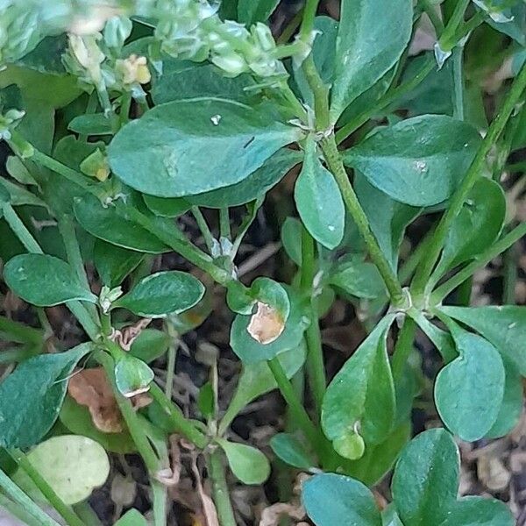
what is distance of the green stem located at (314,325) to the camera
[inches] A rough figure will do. Approximately 5 inches.
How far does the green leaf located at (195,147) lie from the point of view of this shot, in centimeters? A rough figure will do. Roughly 10 centimeters.
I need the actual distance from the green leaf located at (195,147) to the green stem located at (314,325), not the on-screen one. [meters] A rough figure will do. It comes to 0.03 meters.
